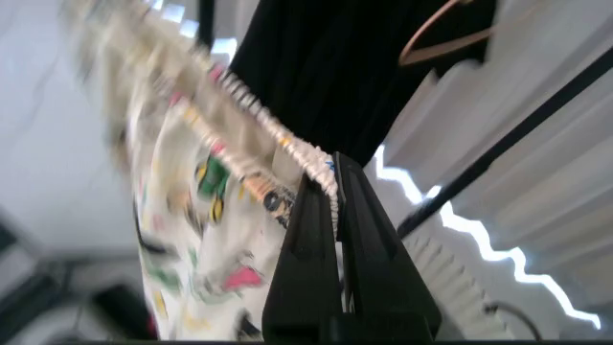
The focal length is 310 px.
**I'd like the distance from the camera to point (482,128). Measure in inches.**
42 inches

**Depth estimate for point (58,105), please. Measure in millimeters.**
1199 millimeters

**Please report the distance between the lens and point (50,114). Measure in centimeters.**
118 centimeters

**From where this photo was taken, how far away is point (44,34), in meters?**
1.36 meters

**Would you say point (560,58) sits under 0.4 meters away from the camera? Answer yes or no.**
no

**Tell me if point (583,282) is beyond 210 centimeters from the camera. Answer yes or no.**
no

